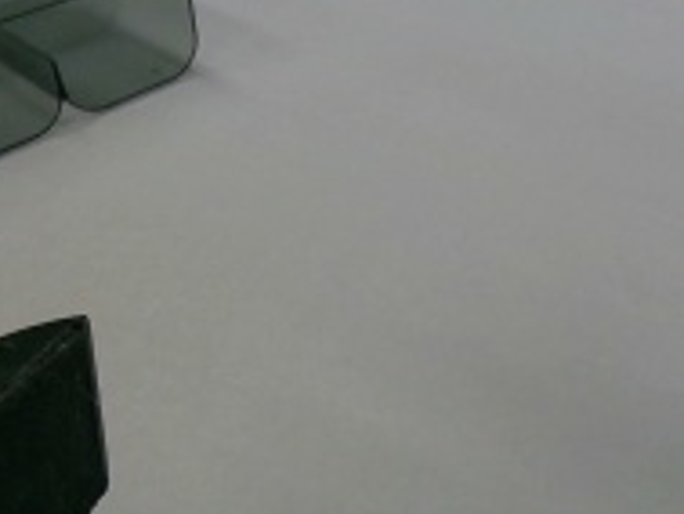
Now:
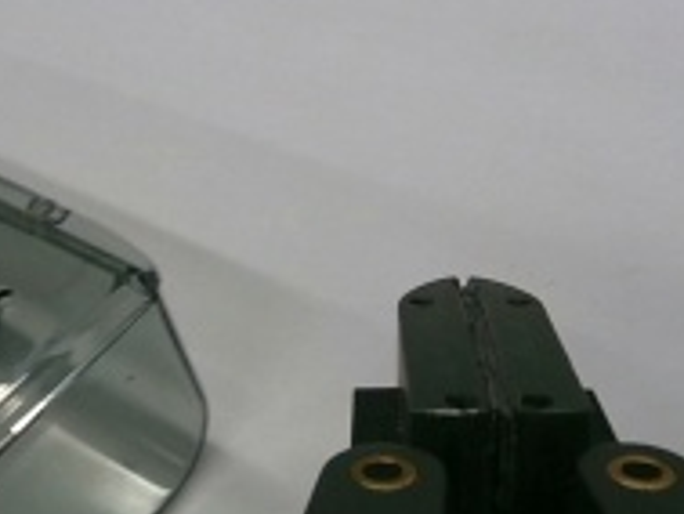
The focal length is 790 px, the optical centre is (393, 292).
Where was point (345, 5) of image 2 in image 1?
[477, 80]
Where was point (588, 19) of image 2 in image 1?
[683, 111]
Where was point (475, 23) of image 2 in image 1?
[589, 105]
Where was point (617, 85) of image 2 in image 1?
out of view
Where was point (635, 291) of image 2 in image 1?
out of view
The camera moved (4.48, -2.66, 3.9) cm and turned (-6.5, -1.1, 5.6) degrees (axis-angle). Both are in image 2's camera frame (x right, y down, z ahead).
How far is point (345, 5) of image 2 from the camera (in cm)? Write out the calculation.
Same point in image 1: (477, 80)
Lens distortion: small
Without the rotation = (477, 80) rotated by (6.5, 1.1, -5.6) degrees = (469, -28)
Disparity in x = 469 - 345 = 124 px
Pixels from centre = 469 - 393 = 76 px
Depth = (focal length * move right - pixels from centre * move ahead) / disparity = (790 * 4.48 - 76 * 3.9) / 124 = (3539.2 - 296.4) / 124 = 3242.8 / 124 = 26.2 cm
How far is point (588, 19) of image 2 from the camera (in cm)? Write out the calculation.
Same point in image 1: (683, 111)
Lens distortion: small
Without the rotation = (683, 111) rotated by (6.5, 1.1, -5.6) degrees = (687, -18)
Disparity in x = 687 - 588 = 99 px
Pixels from centre = 687 - 393 = 294 px
Depth = (focal length * move right - pixels from centre * move ahead) / disparity = (790 * 4.48 - 294 * 3.9) / 99 = (3539.2 - 1146.6) / 99 = 2392.6 / 99 = 24.2 cm
